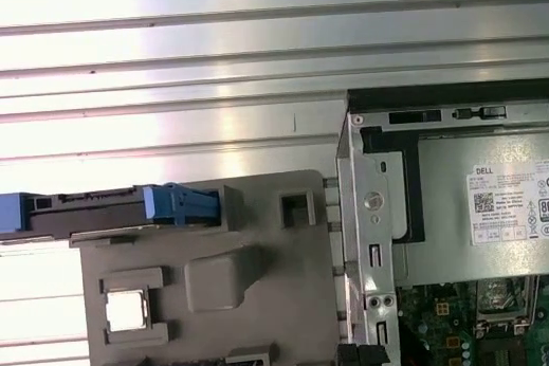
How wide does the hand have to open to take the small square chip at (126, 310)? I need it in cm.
I'd put it at 3.4 centimeters.
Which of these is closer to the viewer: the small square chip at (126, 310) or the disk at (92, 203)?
That's the disk.
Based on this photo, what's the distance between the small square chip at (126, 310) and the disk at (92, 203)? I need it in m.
They're about 0.164 meters apart.
